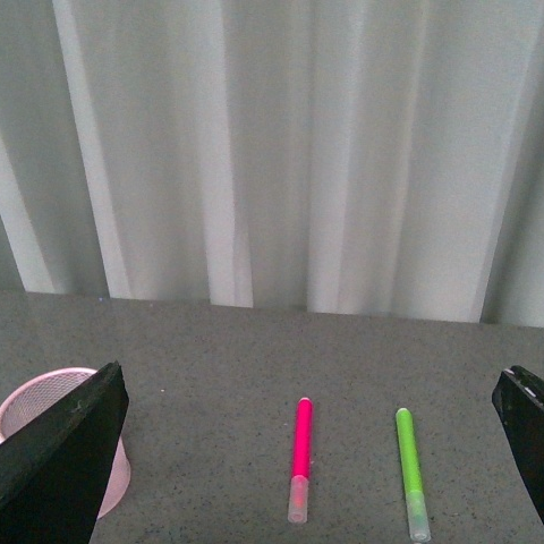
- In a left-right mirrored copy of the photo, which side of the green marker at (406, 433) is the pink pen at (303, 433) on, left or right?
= right
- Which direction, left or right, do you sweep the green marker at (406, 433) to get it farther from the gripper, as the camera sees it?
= right
